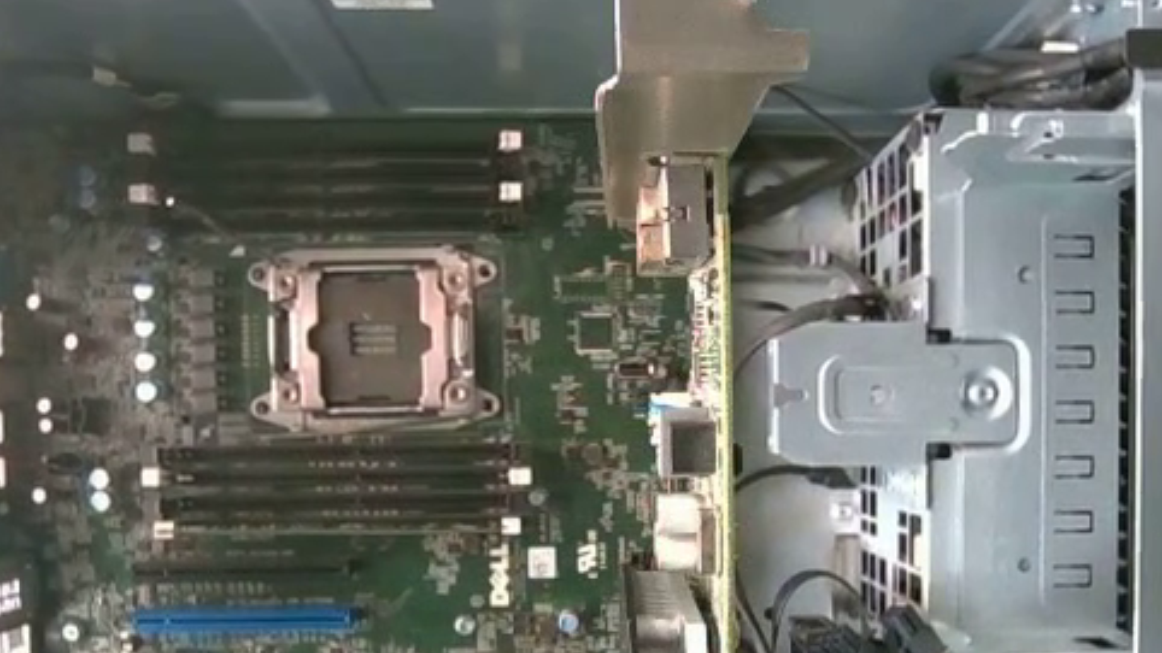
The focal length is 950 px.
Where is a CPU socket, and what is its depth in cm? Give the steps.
Location: (372, 328)
Edge pixels: (272, 341), (474, 337)
Apparent size = √((474 - 272)² + (341 - 337)²) = 202 px
Actual size ≈ 8.4 cm
Depth = focal length · actual size / apparent size = 950 · 8.4 / 202 = 39.5 cm
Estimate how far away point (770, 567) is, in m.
0.417
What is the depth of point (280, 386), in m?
0.390
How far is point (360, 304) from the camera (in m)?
0.393
